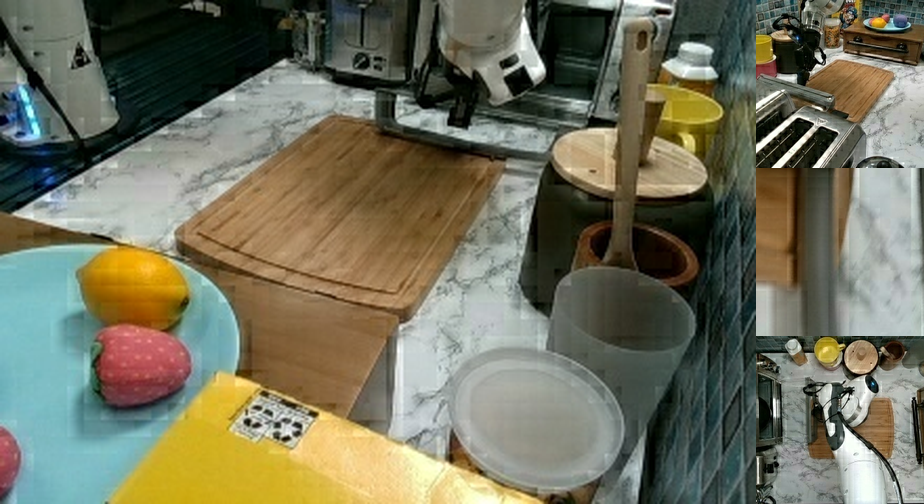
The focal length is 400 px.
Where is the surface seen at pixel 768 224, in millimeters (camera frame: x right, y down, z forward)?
(-34, -13, 186)

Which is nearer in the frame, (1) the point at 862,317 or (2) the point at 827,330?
(2) the point at 827,330

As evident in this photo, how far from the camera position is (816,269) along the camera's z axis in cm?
18.6

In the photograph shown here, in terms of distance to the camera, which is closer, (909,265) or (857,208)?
(857,208)

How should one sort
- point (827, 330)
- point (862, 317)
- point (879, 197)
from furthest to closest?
point (879, 197) > point (862, 317) > point (827, 330)

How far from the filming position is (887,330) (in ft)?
0.88

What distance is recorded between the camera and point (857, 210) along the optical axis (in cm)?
26.4

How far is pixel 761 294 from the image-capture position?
0.663 ft

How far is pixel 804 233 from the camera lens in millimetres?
191

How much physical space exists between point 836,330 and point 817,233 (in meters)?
0.04

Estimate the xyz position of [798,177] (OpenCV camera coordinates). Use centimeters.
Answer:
(-2.1, -3.8, 20.3)

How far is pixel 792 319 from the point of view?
0.20m

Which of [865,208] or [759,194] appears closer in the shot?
[759,194]

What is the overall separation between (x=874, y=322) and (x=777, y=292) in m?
0.08

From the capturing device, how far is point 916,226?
310mm

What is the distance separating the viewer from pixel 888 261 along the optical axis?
280 mm

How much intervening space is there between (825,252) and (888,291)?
0.10 metres

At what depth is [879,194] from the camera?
283 millimetres

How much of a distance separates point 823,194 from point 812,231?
0.065 feet

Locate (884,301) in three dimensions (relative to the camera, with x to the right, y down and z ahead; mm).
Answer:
(29, 33, 271)

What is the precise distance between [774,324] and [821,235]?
2.13 inches

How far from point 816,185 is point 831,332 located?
0.07 metres

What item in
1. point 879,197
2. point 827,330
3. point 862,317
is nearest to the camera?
point 827,330
